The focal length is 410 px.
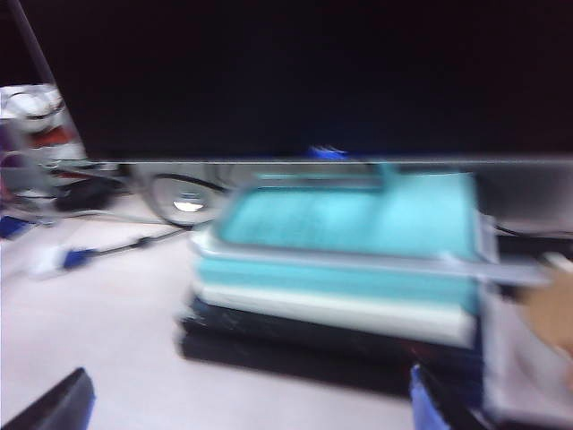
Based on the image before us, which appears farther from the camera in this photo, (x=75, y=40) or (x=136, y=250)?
(x=136, y=250)

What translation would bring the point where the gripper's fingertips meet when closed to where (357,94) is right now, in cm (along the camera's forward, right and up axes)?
(22.4, 6.1, 13.1)

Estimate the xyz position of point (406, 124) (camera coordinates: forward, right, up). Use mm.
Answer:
(324, 91, 70)

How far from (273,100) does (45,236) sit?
0.525 meters

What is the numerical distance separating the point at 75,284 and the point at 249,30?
42.8 cm

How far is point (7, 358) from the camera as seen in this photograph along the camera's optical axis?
459 mm

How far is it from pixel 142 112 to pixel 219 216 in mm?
137

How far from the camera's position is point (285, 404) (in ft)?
1.211

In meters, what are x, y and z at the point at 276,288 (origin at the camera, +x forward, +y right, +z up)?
(0.383, -0.015, -0.070)

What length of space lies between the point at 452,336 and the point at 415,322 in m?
0.030

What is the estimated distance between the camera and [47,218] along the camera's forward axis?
2.291 ft

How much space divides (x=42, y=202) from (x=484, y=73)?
2.378 ft

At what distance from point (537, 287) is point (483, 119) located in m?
0.145

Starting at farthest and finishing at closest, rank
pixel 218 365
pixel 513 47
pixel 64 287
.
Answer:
1. pixel 64 287
2. pixel 218 365
3. pixel 513 47

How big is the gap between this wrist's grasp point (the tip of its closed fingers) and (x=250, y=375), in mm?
328

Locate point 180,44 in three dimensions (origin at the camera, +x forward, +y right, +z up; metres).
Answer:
(0.333, -0.091, 0.138)

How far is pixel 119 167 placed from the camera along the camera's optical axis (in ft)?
2.422

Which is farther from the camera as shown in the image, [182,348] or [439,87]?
[182,348]

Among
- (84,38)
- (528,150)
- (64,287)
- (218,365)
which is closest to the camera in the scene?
(528,150)

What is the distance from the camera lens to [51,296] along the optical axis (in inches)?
21.28

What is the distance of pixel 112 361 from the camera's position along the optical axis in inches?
17.23

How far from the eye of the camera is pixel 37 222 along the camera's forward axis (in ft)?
2.238

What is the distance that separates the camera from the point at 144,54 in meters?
0.347

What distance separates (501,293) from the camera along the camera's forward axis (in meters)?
0.439

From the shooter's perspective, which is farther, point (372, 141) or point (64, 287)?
point (64, 287)

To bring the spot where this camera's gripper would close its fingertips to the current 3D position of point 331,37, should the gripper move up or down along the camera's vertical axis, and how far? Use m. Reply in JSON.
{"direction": "up", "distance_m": 0.166}

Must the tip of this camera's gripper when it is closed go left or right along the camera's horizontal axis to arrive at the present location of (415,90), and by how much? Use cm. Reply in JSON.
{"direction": "right", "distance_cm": 10.2}
